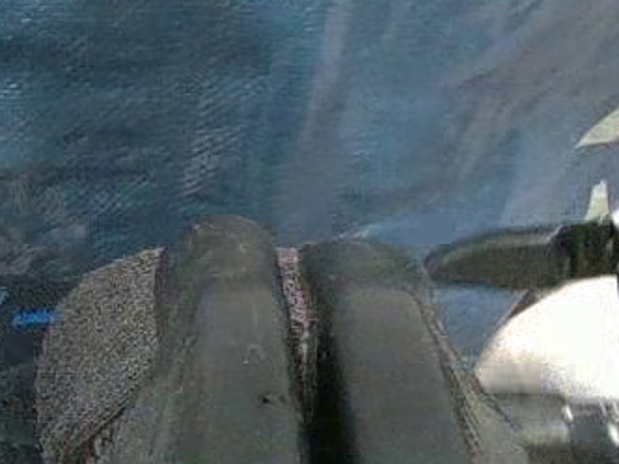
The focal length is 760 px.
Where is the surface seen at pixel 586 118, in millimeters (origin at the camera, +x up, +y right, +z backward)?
(57, 137, -393)

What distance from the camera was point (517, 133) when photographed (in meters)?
0.361

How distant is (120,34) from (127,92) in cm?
2.4

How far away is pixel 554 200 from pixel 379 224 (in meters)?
0.133

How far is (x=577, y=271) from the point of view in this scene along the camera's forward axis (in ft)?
1.006

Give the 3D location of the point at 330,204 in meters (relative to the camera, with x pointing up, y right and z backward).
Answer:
(0.012, 0.008, -0.328)

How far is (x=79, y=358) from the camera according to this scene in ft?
0.383

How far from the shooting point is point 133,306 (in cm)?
11.6

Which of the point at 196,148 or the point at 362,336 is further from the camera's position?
the point at 196,148

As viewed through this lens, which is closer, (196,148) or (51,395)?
(51,395)

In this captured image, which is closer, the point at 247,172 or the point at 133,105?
the point at 133,105

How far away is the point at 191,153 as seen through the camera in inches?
10.39

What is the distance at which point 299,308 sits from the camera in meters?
0.088

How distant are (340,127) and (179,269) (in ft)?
0.705

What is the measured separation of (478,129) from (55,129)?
188 mm

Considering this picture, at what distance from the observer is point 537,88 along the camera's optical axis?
1.104 ft

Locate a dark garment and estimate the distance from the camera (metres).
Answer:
(105, 345), 0.114 metres

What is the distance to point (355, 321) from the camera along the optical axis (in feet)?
0.244
